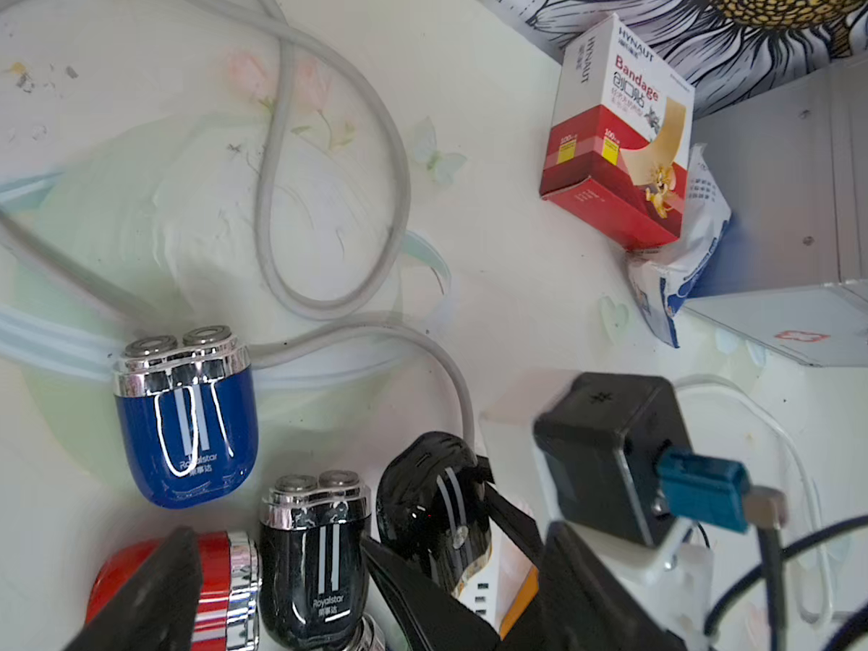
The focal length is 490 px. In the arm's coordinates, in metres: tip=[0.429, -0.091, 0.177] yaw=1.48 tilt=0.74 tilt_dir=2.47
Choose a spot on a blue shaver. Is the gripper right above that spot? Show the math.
Blue shaver: at (186, 420)
Where the gripper would land: (238, 441)
Offset right in the image: about -0.023 m
Offset up in the image: about 0.010 m
Image right, in the arm's axes = (cos(yaw), sin(yaw)) = (cos(1.48), sin(1.48)) = (0.091, 0.996)
Image up, in the arm's axes = (-sin(yaw), cos(yaw)) = (-0.996, 0.091)
Move = offset right * image right + offset up * image up = -0.023 * (0.091, 0.996) + 0.010 * (-0.996, 0.091) = (-0.012, -0.022) m
New position = tip + move = (0.429, -0.091) + (-0.012, -0.022) = (0.417, -0.113) m
Length of the move = sqrt((-0.012)^2 + (-0.022)^2) = 0.025 m
Lined up (within 0.02 m)? 0.025 >= 0.02, so no
